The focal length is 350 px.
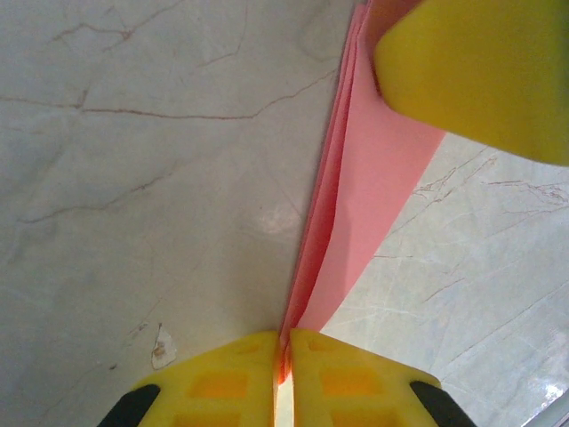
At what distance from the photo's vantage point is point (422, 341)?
12.3cm

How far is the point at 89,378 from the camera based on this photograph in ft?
0.239

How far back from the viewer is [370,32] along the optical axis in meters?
0.076

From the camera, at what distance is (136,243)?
0.068 metres

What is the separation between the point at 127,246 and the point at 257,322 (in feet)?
0.123

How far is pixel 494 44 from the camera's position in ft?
0.168

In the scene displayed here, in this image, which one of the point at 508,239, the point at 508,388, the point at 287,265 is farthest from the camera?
the point at 508,388

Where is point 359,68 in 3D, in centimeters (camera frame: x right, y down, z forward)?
(1.8, -3.2, 7.7)

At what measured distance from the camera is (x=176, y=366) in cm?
6.9

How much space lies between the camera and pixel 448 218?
10.8cm

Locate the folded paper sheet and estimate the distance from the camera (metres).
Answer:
(356, 205), 0.090 metres

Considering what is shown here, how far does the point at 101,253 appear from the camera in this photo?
66mm

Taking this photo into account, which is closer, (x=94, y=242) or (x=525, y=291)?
(x=94, y=242)

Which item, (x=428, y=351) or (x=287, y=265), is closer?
(x=287, y=265)

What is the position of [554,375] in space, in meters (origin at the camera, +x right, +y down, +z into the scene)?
(0.151, 0.088, 0.189)

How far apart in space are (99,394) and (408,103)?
0.090 metres

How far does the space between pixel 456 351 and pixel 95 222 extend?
137 mm

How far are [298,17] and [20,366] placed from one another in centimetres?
8.6
